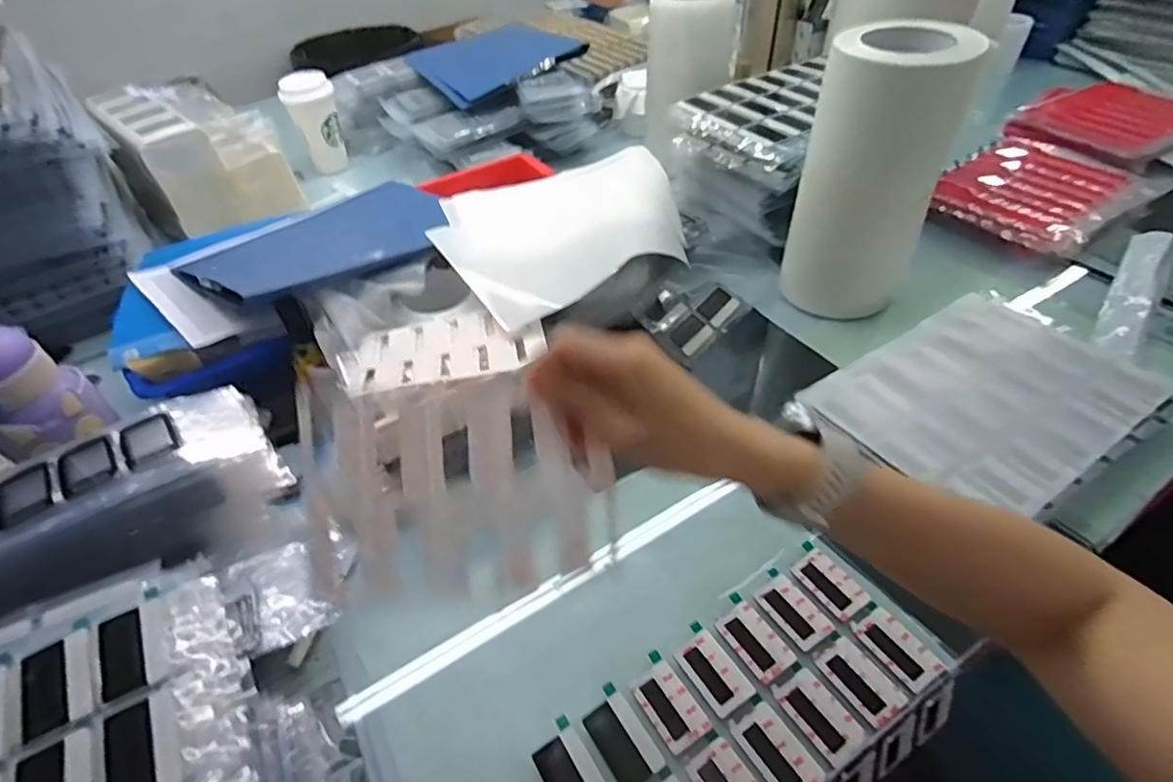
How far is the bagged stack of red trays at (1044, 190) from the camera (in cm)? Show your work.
Edges: (932, 207), (1156, 194)
Actual size ≈ 30.7 cm
Size in the image = √((1156 − 932)² + (207 − 194)²) = 224 px
Focal length ≈ 590 px
Depth = focal length × actual size / size in the image = 590 × 30.7 / 224 = 80.9 cm
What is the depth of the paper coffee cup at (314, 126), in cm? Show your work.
Edges: (294, 71), (346, 168)
Actual size ≈ 19.4 cm
Size in the image = √((346 − 294)² + (168 − 71)²) = 110 px
Depth = focal length × actual size / size in the image = 590 × 19.4 / 110 = 104.1 cm
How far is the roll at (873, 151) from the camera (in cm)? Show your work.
Edges: (920, 19), (820, 318)
Actual size ≈ 33.6 cm
Size in the image = √((920 − 820)² + (318 − 19)²) = 315 px
Depth = focal length × actual size / size in the image = 590 × 33.6 / 315 = 62.9 cm
